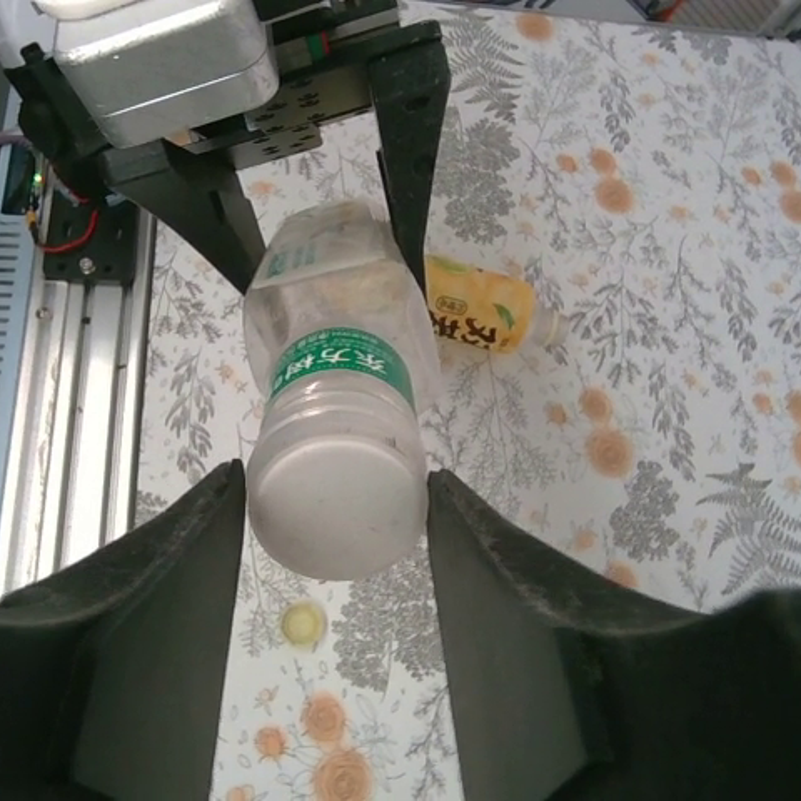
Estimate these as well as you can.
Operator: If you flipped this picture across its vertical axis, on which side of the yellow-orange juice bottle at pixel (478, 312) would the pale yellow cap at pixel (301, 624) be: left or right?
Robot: Right
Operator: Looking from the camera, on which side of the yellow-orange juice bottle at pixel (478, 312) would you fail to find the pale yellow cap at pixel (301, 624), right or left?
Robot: Right
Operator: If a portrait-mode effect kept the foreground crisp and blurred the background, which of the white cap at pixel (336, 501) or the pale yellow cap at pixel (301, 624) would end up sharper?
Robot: The white cap
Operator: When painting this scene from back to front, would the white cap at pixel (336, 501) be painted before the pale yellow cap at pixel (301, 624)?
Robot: No
